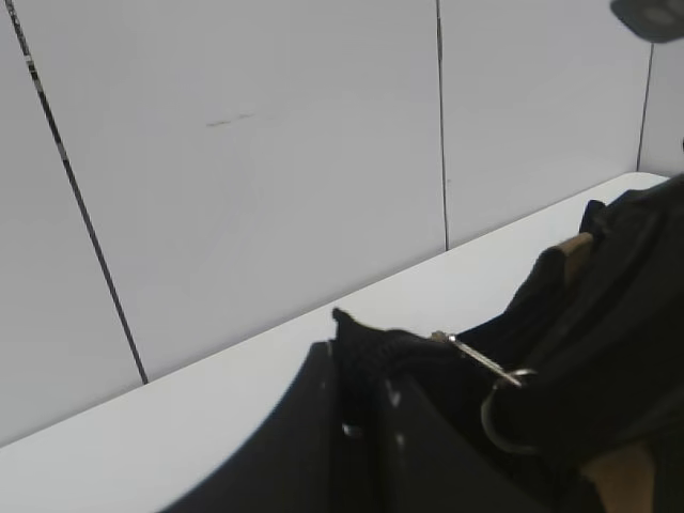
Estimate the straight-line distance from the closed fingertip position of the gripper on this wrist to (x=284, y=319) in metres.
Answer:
0.497

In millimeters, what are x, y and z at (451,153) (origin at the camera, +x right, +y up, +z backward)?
(132, 110, -650)

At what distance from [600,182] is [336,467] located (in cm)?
85.6

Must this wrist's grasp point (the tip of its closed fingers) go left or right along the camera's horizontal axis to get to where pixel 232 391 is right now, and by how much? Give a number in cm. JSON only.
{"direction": "left", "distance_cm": 10.7}

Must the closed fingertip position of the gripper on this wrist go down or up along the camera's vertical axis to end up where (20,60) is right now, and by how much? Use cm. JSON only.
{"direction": "up", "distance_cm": 16.8}

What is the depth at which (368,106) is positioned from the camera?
566 millimetres

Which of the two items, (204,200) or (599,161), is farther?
(599,161)

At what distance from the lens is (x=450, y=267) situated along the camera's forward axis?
0.643 meters

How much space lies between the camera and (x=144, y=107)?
1.477 feet

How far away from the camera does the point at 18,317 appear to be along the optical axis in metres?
0.459

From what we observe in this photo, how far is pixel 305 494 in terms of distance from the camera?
0.205ft

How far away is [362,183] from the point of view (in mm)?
598

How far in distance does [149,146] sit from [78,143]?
5.5 centimetres

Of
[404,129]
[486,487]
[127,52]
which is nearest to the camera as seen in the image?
[486,487]

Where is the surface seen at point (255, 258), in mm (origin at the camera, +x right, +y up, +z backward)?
(-95, -17, -560)

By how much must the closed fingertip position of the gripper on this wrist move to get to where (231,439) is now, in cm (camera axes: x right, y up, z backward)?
(-9.7, -13.3, -32.1)

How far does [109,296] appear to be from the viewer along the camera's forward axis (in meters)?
0.494

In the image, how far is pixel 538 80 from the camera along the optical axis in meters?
0.681

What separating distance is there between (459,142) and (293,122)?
0.228 meters

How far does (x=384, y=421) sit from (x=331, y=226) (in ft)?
1.693

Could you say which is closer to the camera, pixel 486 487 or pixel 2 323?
pixel 486 487

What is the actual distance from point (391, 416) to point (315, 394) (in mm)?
15

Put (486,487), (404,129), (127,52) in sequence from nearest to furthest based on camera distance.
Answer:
(486,487), (127,52), (404,129)

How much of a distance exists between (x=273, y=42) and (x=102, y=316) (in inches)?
11.94

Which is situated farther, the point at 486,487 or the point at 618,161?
the point at 618,161

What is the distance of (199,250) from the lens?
20.62 inches

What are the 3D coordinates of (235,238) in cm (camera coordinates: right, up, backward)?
(-11.3, 0.3, -54.0)
